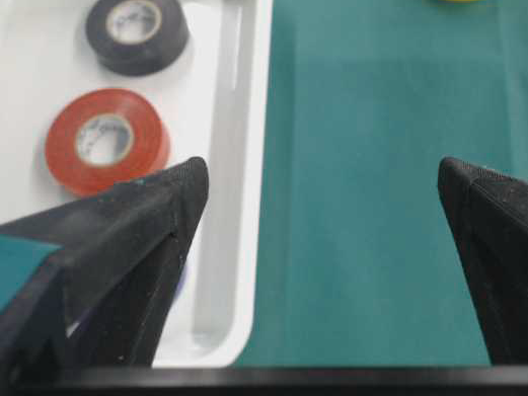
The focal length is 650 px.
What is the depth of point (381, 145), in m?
0.421
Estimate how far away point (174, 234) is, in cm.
14.4
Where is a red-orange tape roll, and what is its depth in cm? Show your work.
Location: (108, 138)
Edges: (47, 160), (159, 118)
Size in the image = √((159 - 47)² + (160 - 118)²) = 120 px
Actual size ≈ 7.4 cm
Distance = focal length · actual size / size in the image = 650 · 7.4 / 120 = 40.1 cm
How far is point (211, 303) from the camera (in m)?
0.385
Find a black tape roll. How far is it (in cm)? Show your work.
Location: (136, 26)
Edges: (94, 50), (180, 7)
Size in the image = √((180 - 94)² + (50 - 7)²) = 96 px
Actual size ≈ 6.5 cm
Distance = focal length · actual size / size in the image = 650 · 6.5 / 96 = 44.0 cm
